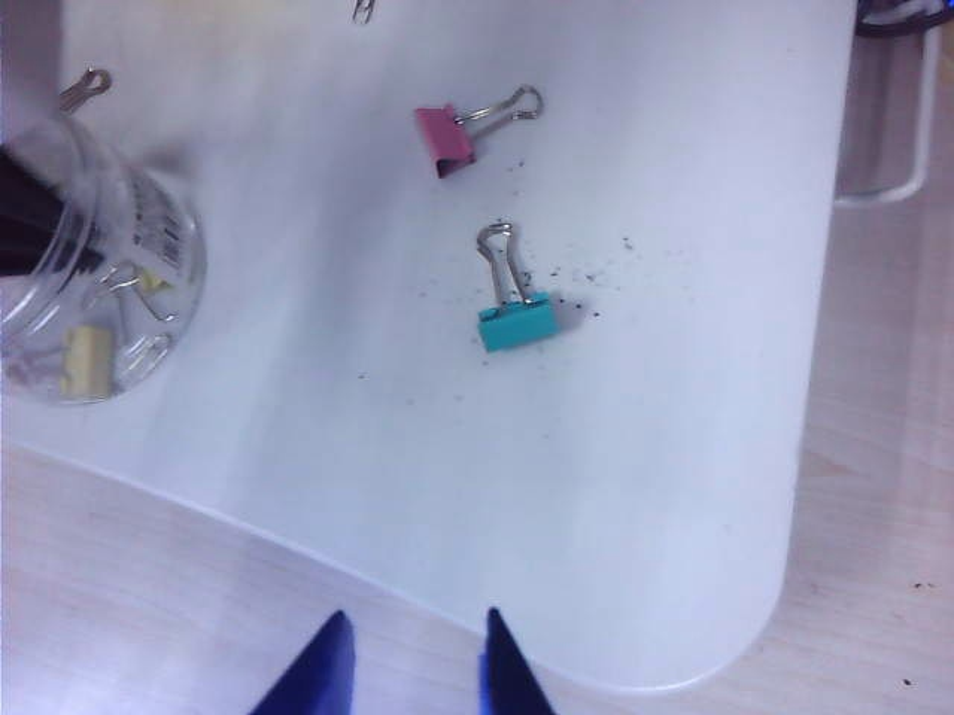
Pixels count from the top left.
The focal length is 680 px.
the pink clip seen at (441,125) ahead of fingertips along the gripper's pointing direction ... 20.6 cm
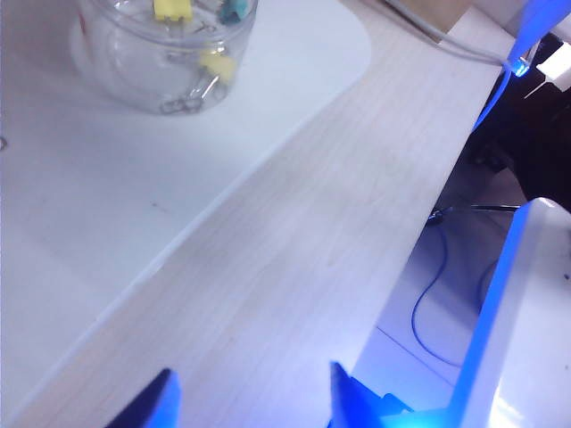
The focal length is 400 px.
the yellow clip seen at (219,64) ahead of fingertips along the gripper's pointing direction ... 24.2 cm
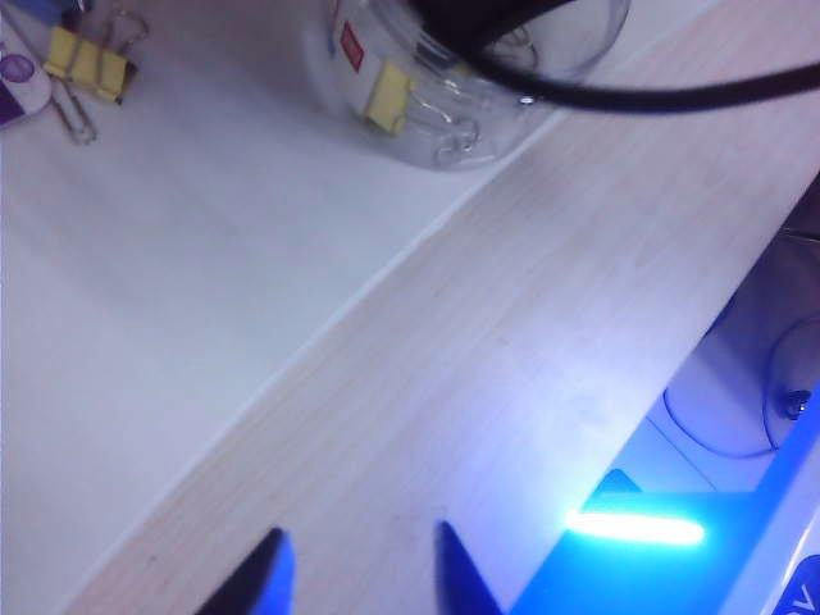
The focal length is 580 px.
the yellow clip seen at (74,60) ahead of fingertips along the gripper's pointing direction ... 15.2 cm
